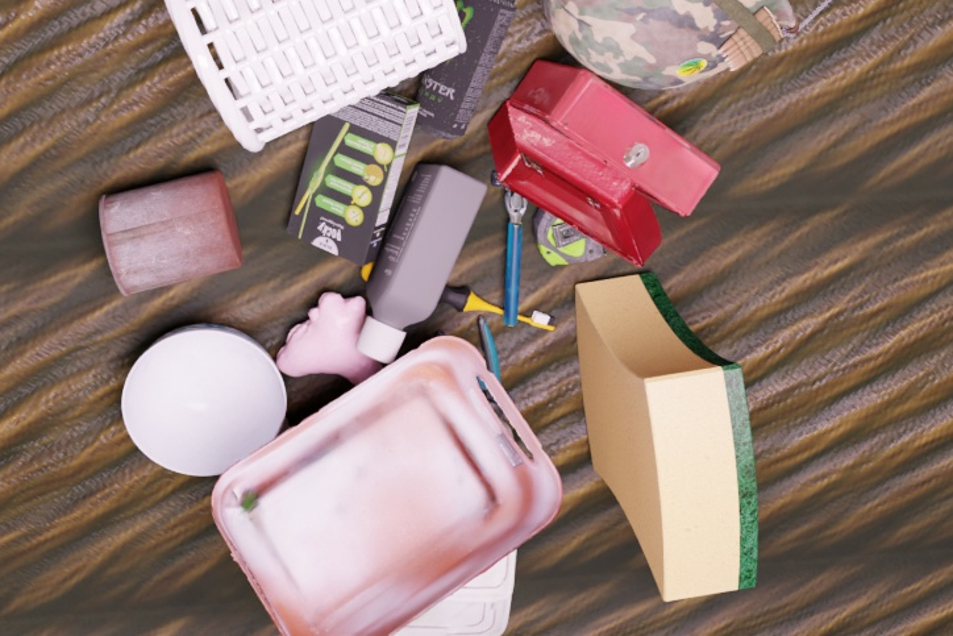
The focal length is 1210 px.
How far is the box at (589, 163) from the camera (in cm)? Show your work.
Opposite edges: (514, 89), (688, 215)
Actual size ≈ 18.3 cm
Apparent size = sqrt((688 - 514)^2 + (215 - 89)^2) = 215 px
Distance from the camera = focal length * actual size / apparent size = 1210 * 18.3 / 215 = 103.0 cm
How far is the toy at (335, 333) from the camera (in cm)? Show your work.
Opposite edges: (276, 366), (382, 366)
Actual size ≈ 9.6 cm
Apparent size = 382 - 276 = 106 px
Distance from the camera = focal length * actual size / apparent size = 1210 * 9.6 / 106 = 109.6 cm
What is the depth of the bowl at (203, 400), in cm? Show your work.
Opposite edges: (119, 401), (287, 400)
Actual size ≈ 15.2 cm
Apparent size = sqrt((287 - 119)^2 + (401 - 400)^2) = 168 px
Distance from the camera = focal length * actual size / apparent size = 1210 * 15.2 / 168 = 109.5 cm
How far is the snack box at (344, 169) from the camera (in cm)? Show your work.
Opposite edges: (381, 94), (335, 256)
Actual size ≈ 14.6 cm
Apparent size = sqrt((381 - 335)^2 + (256 - 94)^2) = 168 px
Distance from the camera = focal length * actual size / apparent size = 1210 * 14.6 / 168 = 105.2 cm
